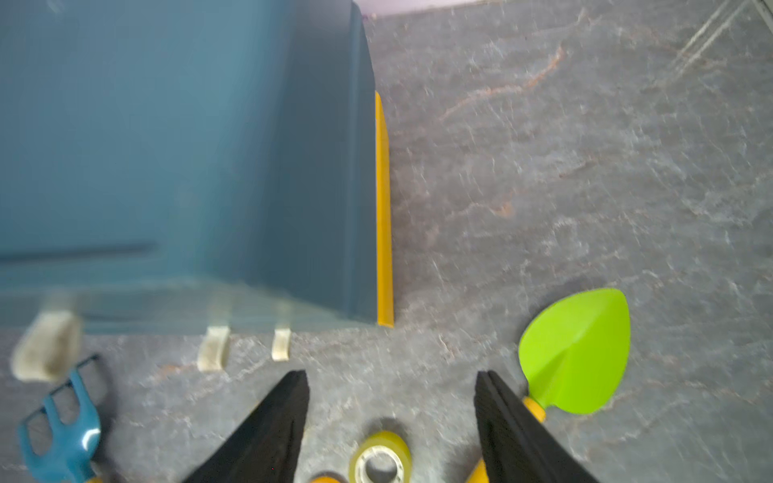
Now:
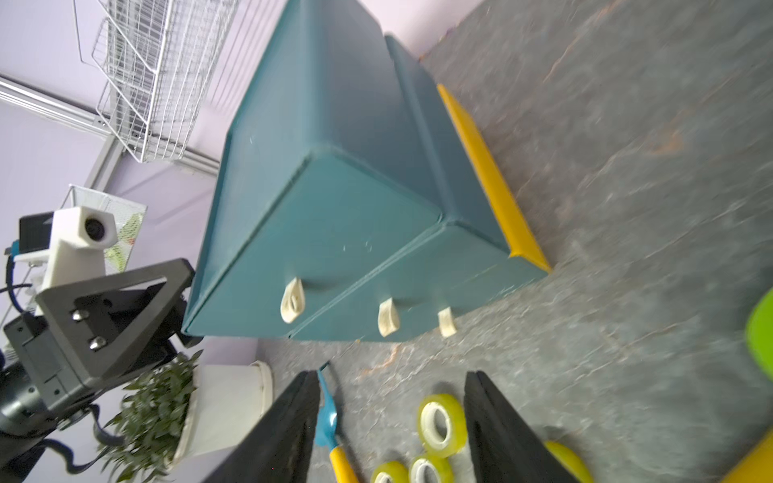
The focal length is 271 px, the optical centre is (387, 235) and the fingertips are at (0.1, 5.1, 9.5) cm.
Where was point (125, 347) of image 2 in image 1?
out of view
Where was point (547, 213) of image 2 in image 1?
[419, 233]
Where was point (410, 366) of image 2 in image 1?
[244, 363]
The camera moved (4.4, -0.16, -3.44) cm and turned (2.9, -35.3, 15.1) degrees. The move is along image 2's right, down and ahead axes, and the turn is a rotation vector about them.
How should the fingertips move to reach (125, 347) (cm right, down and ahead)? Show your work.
In image 1: out of view, so can't triangulate
Estimated depth ≈ 17.0 cm
Right of the camera ≈ -16.5 cm
Down from the camera ≈ 6.6 cm
Offset = (right, down, depth) - fingertips = (-16.5, 6.6, 17.0) - (0.1, 5.1, 9.5) = (-16.6, 1.5, 7.5) cm
Would closing now pinch that exact spot? no
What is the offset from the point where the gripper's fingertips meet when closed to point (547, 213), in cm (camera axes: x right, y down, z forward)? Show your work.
In image 1: (419, 233)
Lens distortion: small
Without the rotation = (419, 233) rotated by (-2.9, 35.3, -15.1) degrees = (628, 210)
Disparity in x = 628 - 547 = 81 px
Pixels from centre = 628 - 387 = 241 px
Depth = (focal length × move right - pixels from centre × move ahead) / disparity = (271 × 4.4 - 241 × (-3.44)) / 81 = (1192.4 - (-829.04)) / 81 = 2021.44 / 81 = 25.0 cm
Right of the camera ≈ 14.8 cm
Down from the camera ≈ -1.8 cm
Offset = (right, down, depth) - fingertips = (14.8, -1.8, 25.0) - (0.1, 5.1, 9.5) = (14.7, -6.9, 15.5) cm
Would closing now pinch that exact spot? no
